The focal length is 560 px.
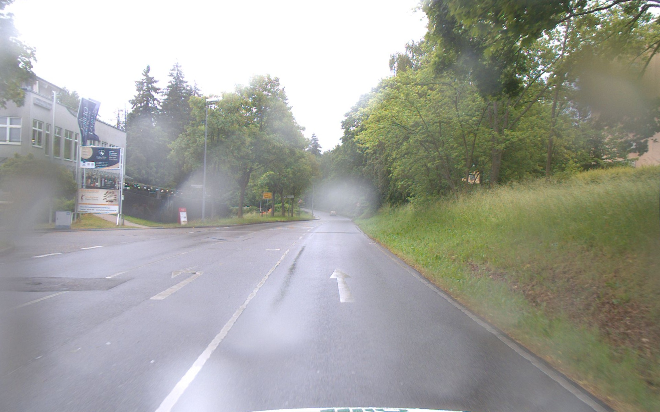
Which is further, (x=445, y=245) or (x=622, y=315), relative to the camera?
(x=445, y=245)

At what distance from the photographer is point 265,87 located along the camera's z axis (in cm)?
5221

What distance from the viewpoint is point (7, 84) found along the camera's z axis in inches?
534

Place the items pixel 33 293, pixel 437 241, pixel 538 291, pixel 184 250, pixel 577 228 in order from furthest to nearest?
pixel 437 241 > pixel 184 250 > pixel 577 228 > pixel 538 291 > pixel 33 293

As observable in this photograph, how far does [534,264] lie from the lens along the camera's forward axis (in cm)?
1304

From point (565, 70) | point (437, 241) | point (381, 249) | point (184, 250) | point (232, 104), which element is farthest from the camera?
point (232, 104)

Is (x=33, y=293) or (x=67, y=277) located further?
(x=67, y=277)

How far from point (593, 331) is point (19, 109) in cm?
1474

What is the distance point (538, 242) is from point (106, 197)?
2991 centimetres

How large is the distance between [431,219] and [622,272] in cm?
2020

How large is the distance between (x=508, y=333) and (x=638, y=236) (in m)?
6.05

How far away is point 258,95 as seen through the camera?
50.8 m

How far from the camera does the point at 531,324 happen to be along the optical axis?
6837 millimetres

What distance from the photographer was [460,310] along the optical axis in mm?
8227

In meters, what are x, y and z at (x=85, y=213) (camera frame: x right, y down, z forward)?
(-16.31, 0.67, 36.19)

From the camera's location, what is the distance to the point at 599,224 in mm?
12617

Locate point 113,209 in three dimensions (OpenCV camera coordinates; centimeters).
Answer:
(-1453, 41, 3636)

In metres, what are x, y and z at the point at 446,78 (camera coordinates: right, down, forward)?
(2.91, -3.10, 14.58)

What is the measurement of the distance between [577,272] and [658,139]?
7.51m

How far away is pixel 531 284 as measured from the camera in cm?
1177

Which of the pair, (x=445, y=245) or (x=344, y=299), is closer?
(x=344, y=299)

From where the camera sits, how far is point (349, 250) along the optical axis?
18532 millimetres

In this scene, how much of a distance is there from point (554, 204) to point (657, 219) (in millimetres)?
4033
